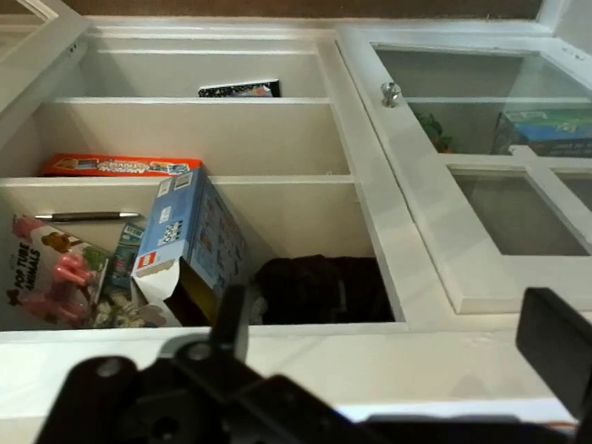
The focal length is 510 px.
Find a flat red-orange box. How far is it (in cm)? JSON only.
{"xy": [118, 166], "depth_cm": 89.8}
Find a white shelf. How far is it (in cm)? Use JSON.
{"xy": [296, 214], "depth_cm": 70.4}
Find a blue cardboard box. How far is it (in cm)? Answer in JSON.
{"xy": [193, 235], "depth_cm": 54.3}
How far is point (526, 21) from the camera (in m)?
1.238
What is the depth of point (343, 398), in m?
0.334
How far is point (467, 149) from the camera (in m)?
0.915
